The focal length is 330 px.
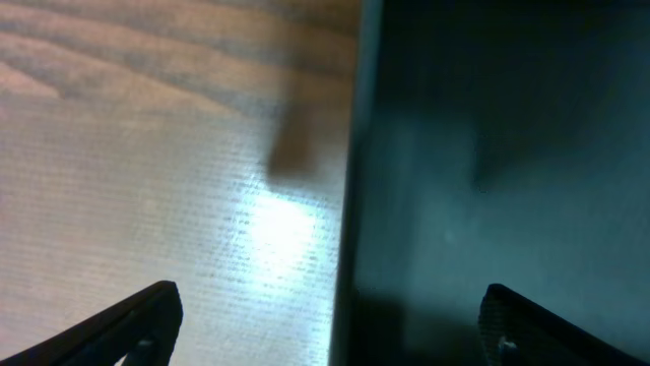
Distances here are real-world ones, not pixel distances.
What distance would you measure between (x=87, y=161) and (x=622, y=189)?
0.21 m

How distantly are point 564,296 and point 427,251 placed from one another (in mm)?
59

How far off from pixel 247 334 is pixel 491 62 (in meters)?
0.16

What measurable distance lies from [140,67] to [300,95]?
0.06 metres

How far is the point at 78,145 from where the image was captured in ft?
0.46

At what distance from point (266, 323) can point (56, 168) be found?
0.386ft

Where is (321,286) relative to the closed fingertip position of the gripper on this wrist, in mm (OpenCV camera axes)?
(-2, 12, 51)

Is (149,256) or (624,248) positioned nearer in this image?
(624,248)

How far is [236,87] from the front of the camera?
12.4 centimetres

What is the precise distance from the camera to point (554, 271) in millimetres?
131

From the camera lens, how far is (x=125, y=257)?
0.15 m

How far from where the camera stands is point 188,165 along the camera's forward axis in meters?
0.14

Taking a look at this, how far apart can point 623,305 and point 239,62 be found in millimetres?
178

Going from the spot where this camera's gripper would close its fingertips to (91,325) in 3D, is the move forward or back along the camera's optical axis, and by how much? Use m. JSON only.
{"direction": "back", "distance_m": 0.029}

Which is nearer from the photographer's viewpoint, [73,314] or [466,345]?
[466,345]

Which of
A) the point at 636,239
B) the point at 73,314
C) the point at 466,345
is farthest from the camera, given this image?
the point at 73,314

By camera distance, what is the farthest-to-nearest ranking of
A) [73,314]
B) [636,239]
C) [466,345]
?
[73,314] → [466,345] → [636,239]

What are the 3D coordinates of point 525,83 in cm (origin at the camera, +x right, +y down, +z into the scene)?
(6.7, -3.4, 11.1)

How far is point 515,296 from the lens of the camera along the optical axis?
0.08 meters

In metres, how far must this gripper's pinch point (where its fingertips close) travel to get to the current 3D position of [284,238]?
0.05

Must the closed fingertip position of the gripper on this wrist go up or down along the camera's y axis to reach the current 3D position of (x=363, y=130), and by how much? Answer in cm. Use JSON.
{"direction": "up", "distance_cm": 5.3}

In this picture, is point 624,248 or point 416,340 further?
point 416,340

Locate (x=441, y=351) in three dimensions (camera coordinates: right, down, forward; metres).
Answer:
(0.051, 0.076, 0.149)

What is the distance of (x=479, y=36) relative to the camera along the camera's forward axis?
4.26 inches

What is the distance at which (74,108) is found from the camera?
134 millimetres

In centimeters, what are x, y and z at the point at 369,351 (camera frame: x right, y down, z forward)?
(1.9, 7.9, 15.4)

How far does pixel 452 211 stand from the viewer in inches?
5.04
